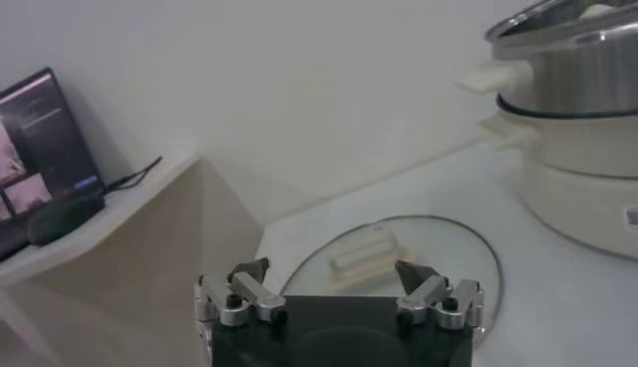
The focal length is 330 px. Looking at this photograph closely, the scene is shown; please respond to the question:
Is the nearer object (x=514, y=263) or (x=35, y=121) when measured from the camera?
(x=514, y=263)

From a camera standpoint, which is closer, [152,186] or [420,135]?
[152,186]

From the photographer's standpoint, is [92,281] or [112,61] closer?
[112,61]

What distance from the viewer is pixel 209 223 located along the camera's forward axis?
73.0 centimetres

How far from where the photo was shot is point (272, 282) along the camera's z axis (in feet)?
1.654

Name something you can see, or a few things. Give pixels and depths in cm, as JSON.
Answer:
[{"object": "mouse", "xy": [64, 215], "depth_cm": 43.2}, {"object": "laptop", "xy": [40, 130], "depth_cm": 62.3}, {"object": "lid", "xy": [449, 247], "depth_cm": 41.1}]

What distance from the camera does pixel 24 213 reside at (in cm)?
66.4

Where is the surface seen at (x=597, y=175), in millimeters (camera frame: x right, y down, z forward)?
(237, -9, 277)

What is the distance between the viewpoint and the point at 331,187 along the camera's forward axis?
684 millimetres

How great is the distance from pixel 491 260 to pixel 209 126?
0.537 meters

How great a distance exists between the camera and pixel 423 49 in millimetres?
574

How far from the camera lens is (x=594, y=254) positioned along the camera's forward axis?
1.042 feet

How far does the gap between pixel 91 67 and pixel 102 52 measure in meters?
0.039

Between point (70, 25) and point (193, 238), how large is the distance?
1.539 feet

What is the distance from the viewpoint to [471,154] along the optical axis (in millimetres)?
595

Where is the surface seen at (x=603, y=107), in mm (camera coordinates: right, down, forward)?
(210, -58, 241)

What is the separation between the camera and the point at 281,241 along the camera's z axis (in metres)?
0.607

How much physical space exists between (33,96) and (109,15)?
0.703 ft
